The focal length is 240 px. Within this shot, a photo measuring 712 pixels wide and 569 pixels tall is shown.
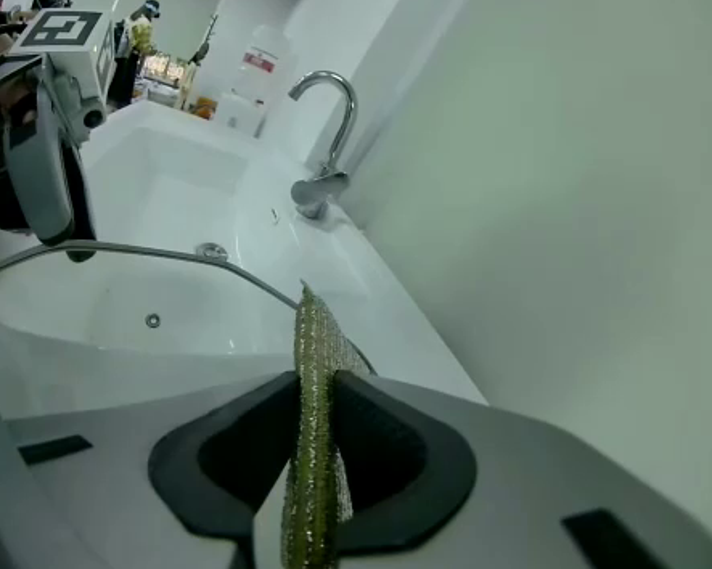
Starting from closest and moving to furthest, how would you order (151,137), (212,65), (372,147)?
(151,137), (372,147), (212,65)

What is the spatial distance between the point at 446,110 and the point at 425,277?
397mm

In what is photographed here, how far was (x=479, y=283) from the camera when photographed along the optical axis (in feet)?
1.31

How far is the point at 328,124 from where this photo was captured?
575 mm

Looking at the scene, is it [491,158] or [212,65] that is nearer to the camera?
[491,158]

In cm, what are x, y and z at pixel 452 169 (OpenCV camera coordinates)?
(20.6, -23.1, 45.9)

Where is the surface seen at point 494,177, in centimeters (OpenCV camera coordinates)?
(25.8, -18.6, 39.5)

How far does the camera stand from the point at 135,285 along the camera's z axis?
0.28 m

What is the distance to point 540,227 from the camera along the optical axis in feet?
1.10

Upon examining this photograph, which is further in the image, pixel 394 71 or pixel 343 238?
pixel 394 71

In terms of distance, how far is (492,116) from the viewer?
39.5cm

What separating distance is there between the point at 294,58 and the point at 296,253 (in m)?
1.41

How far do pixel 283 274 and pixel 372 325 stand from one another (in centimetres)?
15.7

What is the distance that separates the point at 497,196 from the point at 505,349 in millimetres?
253

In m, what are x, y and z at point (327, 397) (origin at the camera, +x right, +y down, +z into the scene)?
(-0.012, 0.051, 0.104)

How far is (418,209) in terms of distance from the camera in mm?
510

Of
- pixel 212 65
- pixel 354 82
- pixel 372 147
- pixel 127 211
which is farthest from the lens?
pixel 212 65

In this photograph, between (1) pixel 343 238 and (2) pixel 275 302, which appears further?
(1) pixel 343 238

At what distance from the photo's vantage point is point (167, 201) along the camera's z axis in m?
0.43

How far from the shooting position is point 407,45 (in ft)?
1.59

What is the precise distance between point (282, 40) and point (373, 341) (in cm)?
173.9

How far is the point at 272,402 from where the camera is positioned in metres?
0.09

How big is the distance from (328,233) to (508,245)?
12.22 inches
